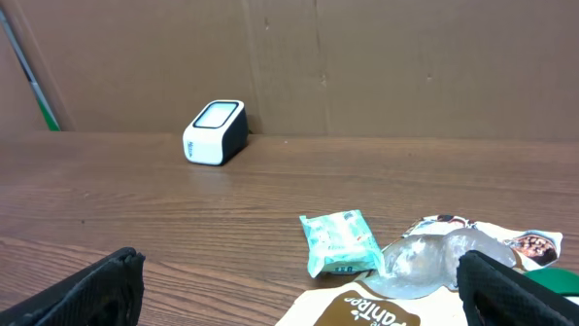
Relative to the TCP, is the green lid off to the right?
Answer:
Yes.
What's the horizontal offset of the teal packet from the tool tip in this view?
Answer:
Right: 3.4 centimeters.
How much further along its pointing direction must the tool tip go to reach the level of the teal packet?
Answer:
16.7 centimeters.
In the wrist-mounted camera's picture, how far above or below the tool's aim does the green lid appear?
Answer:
Down: 10.4 centimeters.
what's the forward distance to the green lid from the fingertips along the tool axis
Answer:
9.1 centimeters.
